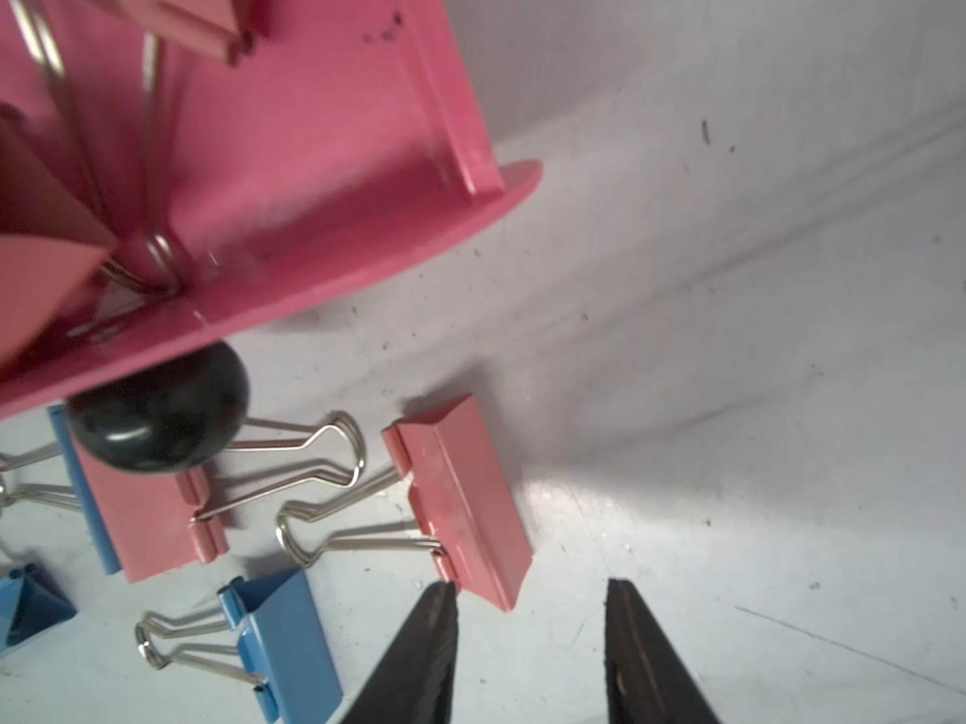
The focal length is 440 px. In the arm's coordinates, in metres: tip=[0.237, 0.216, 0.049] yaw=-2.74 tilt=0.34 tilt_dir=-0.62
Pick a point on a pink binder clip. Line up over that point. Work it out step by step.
Pink binder clip: at (443, 456)
Spot straight below the gripper: (556, 520)
Gap right in the picture ≈ -0.027 m
Gap up in the picture ≈ 0.022 m
Picture right, in the arm's axes = (cos(yaw), sin(yaw)) = (cos(-2.74), sin(-2.74)) = (-0.920, -0.391)
Picture up, in the arm's axes = (-sin(yaw), cos(yaw)) = (0.391, -0.920)
Move = gap right · picture right + gap up · picture up = -0.027 · (-0.920, -0.391) + 0.022 · (0.391, -0.920) = (0.033, -0.010) m
New position = tip + move = (0.237, 0.216) + (0.033, -0.010) = (0.270, 0.206) m
Length of the move = √(0.033² + (-0.010)²) = 0.034 m
Lined up to begin with (within 0.02 m)? 0.034 ≥ 0.02, so no
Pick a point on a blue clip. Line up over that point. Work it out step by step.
Blue clip: at (285, 653)
Spot straight below the gripper: (556, 520)
Gap right in the picture ≈ -0.084 m
Gap up in the picture ≈ -0.047 m
Picture right, in the arm's axes = (cos(yaw), sin(yaw)) = (cos(-2.74), sin(-2.74)) = (-0.920, -0.391)
Picture up, in the arm's axes = (-sin(yaw), cos(yaw)) = (0.391, -0.920)
Move = gap right · picture right + gap up · picture up = -0.084 · (-0.920, -0.391) + (-0.047) · (0.391, -0.920) = (0.059, 0.076) m
New position = tip + move = (0.237, 0.216) + (0.059, 0.076) = (0.296, 0.292) m
Length of the move = √(0.059² + 0.076²) = 0.096 m
Lined up to begin with (within 0.02 m)? 0.096 ≥ 0.02, so no
